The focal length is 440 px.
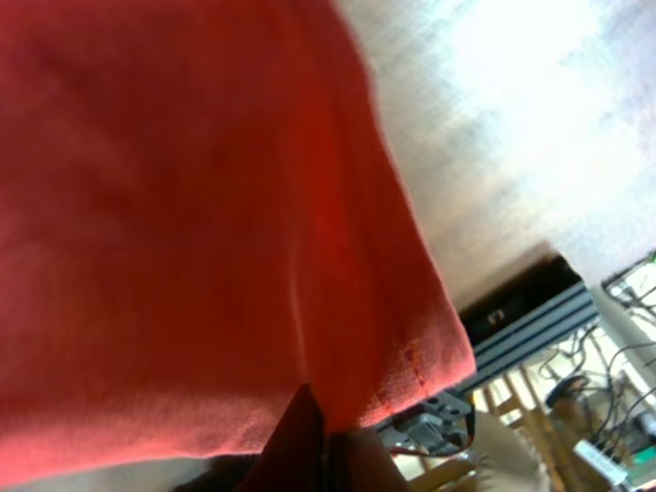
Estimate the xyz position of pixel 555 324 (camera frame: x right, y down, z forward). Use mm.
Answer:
(137, 47, 268)

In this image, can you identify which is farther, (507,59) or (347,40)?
(507,59)

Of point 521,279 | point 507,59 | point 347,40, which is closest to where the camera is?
point 347,40

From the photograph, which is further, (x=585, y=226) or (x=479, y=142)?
(x=585, y=226)

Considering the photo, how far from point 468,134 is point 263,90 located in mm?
83

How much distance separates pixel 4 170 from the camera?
0.134m

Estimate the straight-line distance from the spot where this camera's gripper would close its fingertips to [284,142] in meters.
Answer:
0.085

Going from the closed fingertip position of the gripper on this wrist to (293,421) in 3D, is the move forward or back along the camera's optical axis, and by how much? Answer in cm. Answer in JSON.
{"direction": "back", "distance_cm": 2.1}

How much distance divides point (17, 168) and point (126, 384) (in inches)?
3.67

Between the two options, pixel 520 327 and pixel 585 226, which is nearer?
pixel 585 226

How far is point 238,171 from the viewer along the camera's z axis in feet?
0.495

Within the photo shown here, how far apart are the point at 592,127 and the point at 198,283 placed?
17.7 cm

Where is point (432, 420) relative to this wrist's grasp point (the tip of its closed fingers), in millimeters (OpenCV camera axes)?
(68, 76, 187)

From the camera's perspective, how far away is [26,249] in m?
0.151

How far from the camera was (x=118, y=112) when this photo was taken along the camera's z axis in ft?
0.431

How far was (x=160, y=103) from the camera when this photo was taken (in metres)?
0.132

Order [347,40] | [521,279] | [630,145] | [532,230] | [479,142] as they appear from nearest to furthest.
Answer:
1. [347,40]
2. [479,142]
3. [630,145]
4. [532,230]
5. [521,279]

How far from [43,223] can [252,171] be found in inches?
2.86

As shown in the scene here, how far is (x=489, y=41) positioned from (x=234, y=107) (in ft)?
0.288

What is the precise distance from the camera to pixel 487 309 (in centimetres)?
27.1

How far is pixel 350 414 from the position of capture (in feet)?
0.252

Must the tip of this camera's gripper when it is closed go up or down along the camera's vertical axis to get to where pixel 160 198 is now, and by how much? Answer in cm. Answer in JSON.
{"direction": "up", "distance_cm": 5.1}

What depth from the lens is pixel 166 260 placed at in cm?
16.6

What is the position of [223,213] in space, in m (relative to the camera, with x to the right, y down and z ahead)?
(-0.038, -0.012, 0.160)

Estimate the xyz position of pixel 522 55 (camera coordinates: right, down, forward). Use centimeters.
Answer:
(6.8, -6.7, 15.5)

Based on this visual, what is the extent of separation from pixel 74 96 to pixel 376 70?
92 millimetres

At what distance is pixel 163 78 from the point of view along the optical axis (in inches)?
5.02
